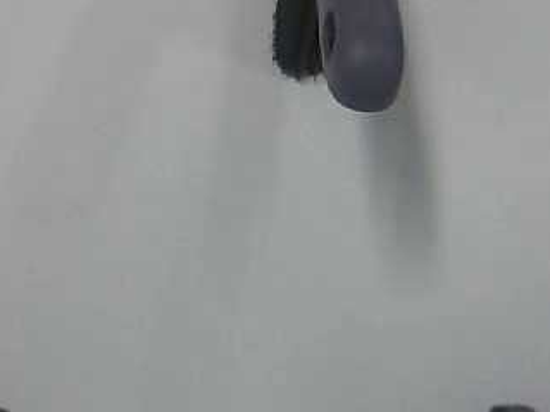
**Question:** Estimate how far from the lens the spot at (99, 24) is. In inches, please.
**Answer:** 19.6 inches.

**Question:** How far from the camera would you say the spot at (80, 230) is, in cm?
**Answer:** 41.5 centimetres.

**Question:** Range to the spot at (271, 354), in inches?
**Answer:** 15.1 inches.

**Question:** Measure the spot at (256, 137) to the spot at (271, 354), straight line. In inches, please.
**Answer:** 5.0 inches.

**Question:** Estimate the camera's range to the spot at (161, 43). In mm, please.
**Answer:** 493 millimetres.

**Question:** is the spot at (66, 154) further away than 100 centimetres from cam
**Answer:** Nope.

